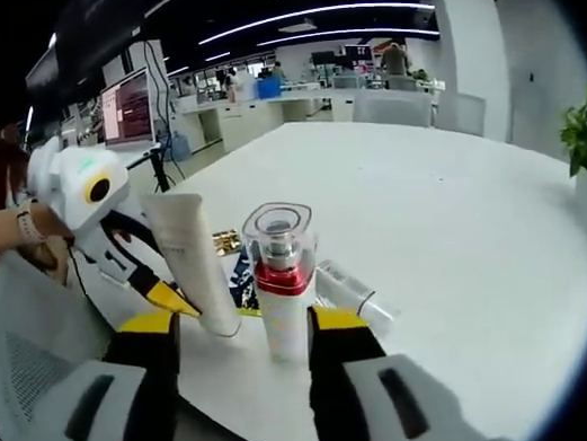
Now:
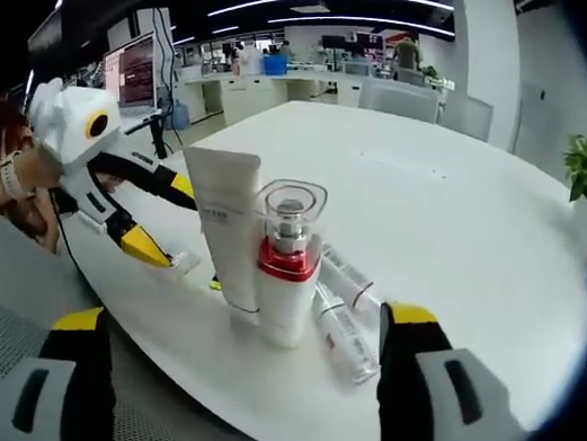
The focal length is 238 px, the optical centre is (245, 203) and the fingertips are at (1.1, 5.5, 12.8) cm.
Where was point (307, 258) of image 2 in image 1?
[300, 273]
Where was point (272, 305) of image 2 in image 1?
[273, 321]
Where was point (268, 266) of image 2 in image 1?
[266, 284]
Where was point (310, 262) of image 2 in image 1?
[304, 276]
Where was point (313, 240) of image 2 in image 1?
[304, 255]
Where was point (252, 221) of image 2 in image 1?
[249, 244]
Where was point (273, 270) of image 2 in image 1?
[270, 287]
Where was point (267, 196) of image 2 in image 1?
[256, 220]
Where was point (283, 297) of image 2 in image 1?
[282, 312]
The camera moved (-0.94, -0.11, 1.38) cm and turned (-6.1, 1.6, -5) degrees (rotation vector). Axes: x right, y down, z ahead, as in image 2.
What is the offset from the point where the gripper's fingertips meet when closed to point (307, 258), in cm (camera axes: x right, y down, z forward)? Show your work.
Match in image 1: (300, 273)
Lens distortion: small
Without the rotation = (300, 273) rotated by (6.1, -1.6, 5) degrees = (287, 250)
Disparity in x = 287 − 307 = -20 px
Pixels from centre = 287 − 245 = 42 px
Depth = (focal length × move right − pixels from centre × move ahead) / disparity = (238 × (-0.94) − 42 × 1.38) / (-20) = (-223.72 − 57.96) / (-20) = -281.68 / (-20) = 14.1 cm
Right of the camera ≈ 3.8 cm
Down from the camera ≈ 3.4 cm
From the fingertips = (right, down, depth) − fingertips = (3.8, 3.4, 14.1) − (1.1, 5.5, 12.8) = (2.7, -2.1, 1.3) cm
Would the fingertips close on that exact spot? no
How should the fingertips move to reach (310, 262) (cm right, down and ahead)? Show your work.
Match in image 1: (304, 276)
Lens distortion: small
Without the rotation = (304, 276) rotated by (6.1, -1.6, 5) degrees = (290, 253)
Disparity in x = 290 − 310 = -20 px
Pixels from centre = 290 − 245 = 45 px
Depth = (focal length × move right − pixels from centre × move ahead) / disparity = (238 × (-0.94) − 45 × 1.38) / (-20) = (-223.72 − 62.1) / (-20) = -285.82 / (-20) = 14.3 cm
Right of the camera ≈ 4.1 cm
Down from the camera ≈ 3.7 cm
From the fingertips = (right, down, depth) − fingertips = (4.1, 3.7, 14.3) − (1.1, 5.5, 12.8) = (3.0, -1.8, 1.5) cm
Would the fingertips close on that exact spot? no
